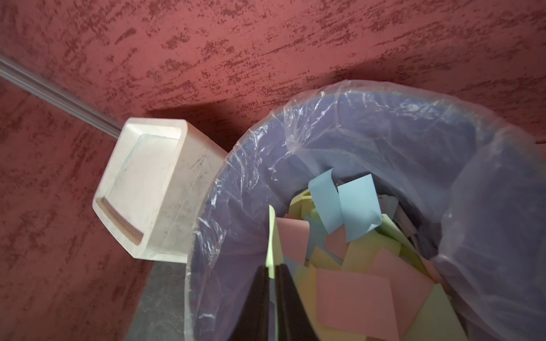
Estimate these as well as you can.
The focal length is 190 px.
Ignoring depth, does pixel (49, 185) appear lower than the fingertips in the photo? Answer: No.
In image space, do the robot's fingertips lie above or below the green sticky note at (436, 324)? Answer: Above.
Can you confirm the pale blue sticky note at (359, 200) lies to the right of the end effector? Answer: Yes.
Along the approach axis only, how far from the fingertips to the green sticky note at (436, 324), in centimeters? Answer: Roughly 3.2 centimeters.
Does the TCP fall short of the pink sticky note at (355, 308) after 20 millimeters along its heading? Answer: Yes.
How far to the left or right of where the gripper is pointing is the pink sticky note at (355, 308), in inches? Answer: Right: 3.3 inches.
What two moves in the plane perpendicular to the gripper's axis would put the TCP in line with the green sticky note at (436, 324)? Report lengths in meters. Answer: Right: 0.146 meters / down: 0.102 meters.
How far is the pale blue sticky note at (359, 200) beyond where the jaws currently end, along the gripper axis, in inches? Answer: Roughly 5.6 inches.
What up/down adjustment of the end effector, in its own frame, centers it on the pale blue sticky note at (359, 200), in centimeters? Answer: Down: 5.8 centimeters.
